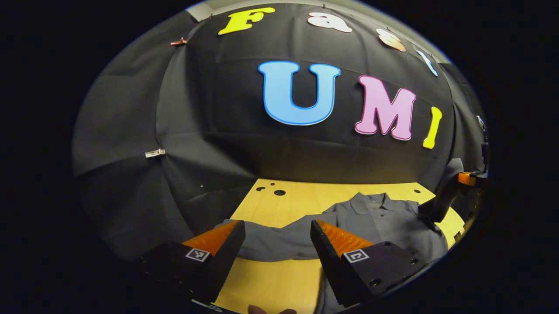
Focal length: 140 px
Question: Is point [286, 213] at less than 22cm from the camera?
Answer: No

